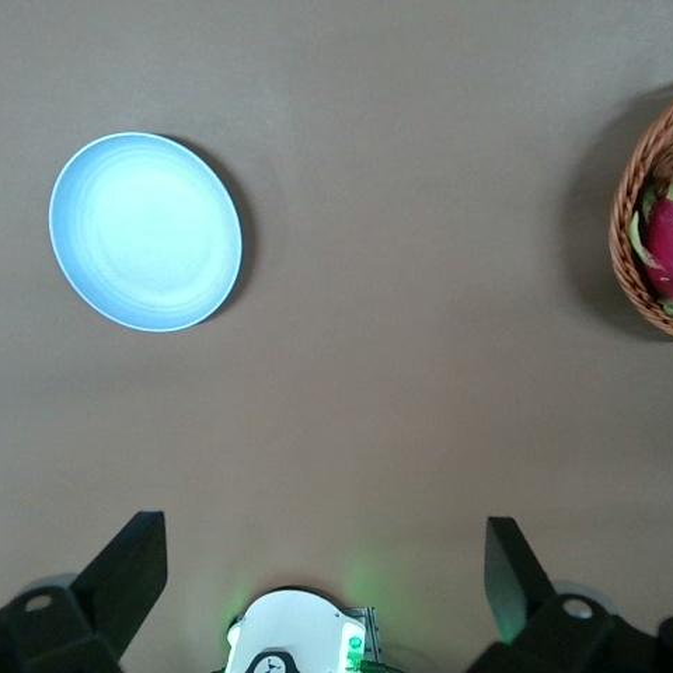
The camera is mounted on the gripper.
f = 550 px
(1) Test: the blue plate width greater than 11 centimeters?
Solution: Yes
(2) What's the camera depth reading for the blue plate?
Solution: 55.6 centimeters
